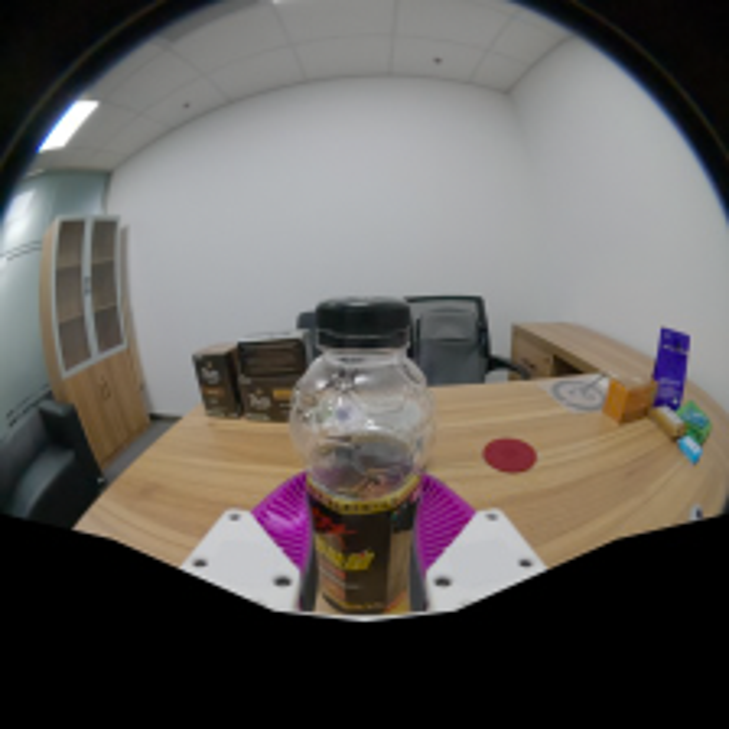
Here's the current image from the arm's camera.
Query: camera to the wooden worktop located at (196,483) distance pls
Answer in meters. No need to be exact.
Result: 0.35 meters
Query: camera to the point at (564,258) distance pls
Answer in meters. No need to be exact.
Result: 1.34 meters
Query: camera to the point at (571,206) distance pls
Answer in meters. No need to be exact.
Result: 1.11 meters
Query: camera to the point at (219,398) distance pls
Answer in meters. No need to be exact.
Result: 0.55 meters
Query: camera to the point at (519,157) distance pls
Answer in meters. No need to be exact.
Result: 1.33 meters
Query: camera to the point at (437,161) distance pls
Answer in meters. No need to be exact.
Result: 1.39 meters
